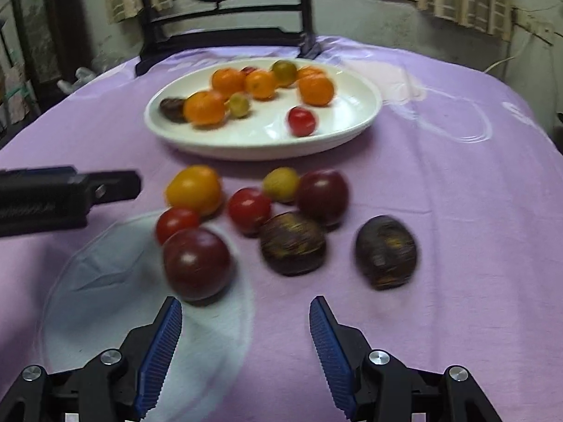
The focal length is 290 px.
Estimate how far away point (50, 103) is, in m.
1.401
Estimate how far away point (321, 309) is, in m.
0.108
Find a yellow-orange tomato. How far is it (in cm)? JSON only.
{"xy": [194, 189], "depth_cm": 19.0}
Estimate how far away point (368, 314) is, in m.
0.147
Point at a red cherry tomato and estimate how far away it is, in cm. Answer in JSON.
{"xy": [301, 121], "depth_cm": 23.9}
